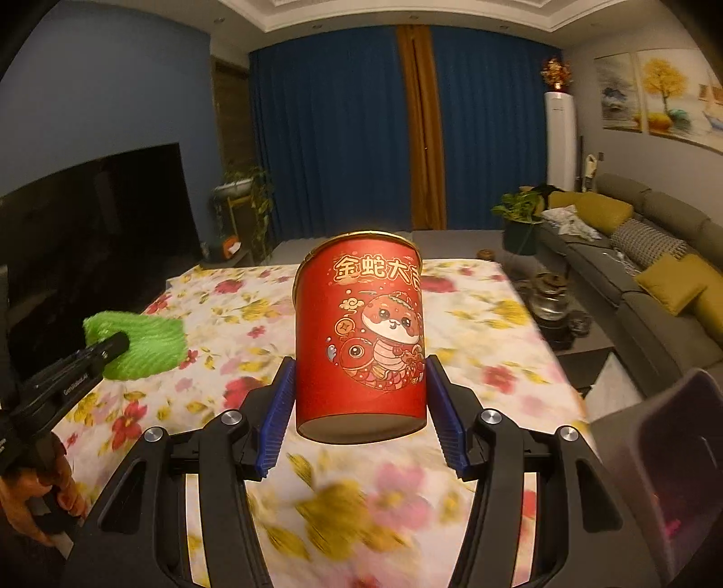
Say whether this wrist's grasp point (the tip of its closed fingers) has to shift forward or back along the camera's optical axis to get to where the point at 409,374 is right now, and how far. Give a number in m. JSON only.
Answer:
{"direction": "back", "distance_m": 0.033}

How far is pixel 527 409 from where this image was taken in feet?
0.760

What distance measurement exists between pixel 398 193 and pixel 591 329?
2.421 metres

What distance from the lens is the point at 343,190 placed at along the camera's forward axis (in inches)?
111.79

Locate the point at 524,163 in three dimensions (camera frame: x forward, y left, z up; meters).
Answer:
(2.407, -1.797, 1.438)

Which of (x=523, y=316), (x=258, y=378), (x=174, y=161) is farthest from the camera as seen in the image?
(x=174, y=161)

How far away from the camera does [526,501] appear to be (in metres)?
0.150

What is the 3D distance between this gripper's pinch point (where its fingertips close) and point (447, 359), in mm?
218

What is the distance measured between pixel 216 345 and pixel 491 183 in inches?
119.34

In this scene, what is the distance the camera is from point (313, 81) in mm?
2271

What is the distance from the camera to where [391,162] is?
2652 mm

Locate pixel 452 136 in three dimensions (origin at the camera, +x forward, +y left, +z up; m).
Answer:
(2.430, -0.948, 1.632)

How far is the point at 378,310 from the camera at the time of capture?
103 mm

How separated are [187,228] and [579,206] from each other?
300.1cm

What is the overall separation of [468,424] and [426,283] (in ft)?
1.397

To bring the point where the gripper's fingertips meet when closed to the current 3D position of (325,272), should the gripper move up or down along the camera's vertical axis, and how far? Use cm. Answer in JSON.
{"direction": "up", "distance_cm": 4.6}

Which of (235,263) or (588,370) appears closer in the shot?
(588,370)

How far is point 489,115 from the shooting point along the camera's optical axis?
224.2 cm

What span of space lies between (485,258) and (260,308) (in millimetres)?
1046

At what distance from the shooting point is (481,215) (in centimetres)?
277.1

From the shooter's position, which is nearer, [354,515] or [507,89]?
[354,515]

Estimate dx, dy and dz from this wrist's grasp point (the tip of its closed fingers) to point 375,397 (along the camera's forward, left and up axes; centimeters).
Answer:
(-4.1, -0.4, 0.3)

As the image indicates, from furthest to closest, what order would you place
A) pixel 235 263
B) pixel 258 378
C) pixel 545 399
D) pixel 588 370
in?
pixel 235 263 > pixel 588 370 > pixel 258 378 > pixel 545 399

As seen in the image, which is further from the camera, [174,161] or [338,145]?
[338,145]

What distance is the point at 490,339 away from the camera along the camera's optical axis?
33.7 centimetres

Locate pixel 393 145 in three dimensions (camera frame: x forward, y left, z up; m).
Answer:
(2.563, -0.346, 1.530)

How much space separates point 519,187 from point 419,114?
1.314m
